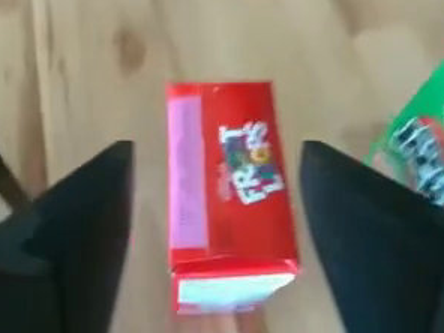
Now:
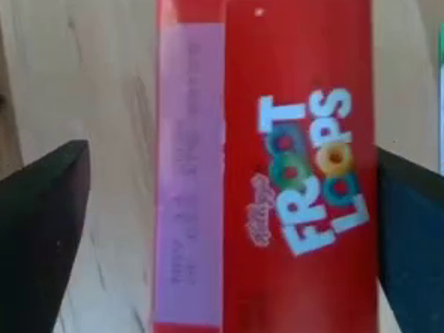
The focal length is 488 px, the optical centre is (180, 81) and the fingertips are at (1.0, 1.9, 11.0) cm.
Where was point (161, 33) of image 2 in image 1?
[170, 100]
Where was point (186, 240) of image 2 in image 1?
[186, 200]
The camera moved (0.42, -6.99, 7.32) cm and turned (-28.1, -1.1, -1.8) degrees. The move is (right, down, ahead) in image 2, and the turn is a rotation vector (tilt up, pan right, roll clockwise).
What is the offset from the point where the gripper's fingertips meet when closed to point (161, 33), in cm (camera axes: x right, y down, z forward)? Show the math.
Match in image 1: (170, 100)
Lens distortion: small
With the camera's turn undone = (170, 100) rotated by (28.1, 1.1, 1.8) degrees = (182, -156)
Parallax in y = -156 − 33 = -189 px
Pixels from centre = -156 − 81 = -237 px
Depth = (focal length × move down − pixels from centre × move ahead) / parallax = (488 × (-6.99) − (-237) × 7.32) / (-189) = (-3411.12 − (-1734.84)) / (-189) = -1676.28 / (-189) = 8.9 cm
Right of the camera = (x − centre x) × depth / focal length = (161 − 180) × 8.9 / 488 = -0.3 cm
Down from the camera = (y − centre y) × depth / focal length = (33 − 81) × 8.9 / 488 = -0.9 cm
From the fingertips = (right, down, depth) − fingertips = (-0.3, -0.9, 8.9) − (1.0, 1.9, 11.0) = (-1.3, -2.8, -2.1) cm
Between the fingers? no
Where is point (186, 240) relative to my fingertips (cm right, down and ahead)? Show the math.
Match in image 1: (186, 200)
Lens distortion: small
With the camera's turn undone = (186, 200) rotated by (28.1, 1.1, 1.8) degrees = (196, -44)
Parallax in y = -44 − 240 = -284 px
Pixels from centre = -44 − 81 = -125 px
Depth = (focal length × move down − pixels from centre × move ahead) / parallax = (488 × (-6.99) − (-125) × 7.32) / (-284) = (-3411.12 − (-915)) / (-284) = -2496.12 / (-284) = 8.8 cm
Right of the camera = (x − centre x) × depth / focal length = (186 − 180) × 8.8 / 488 = 0.1 cm
Down from the camera = (y − centre y) × depth / focal length = (240 − 81) × 8.8 / 488 = 2.9 cm
From the fingertips = (right, down, depth) − fingertips = (0.1, 2.9, 8.8) − (1.0, 1.9, 11.0) = (-0.9, 1.0, -2.2) cm
Between the fingers? yes
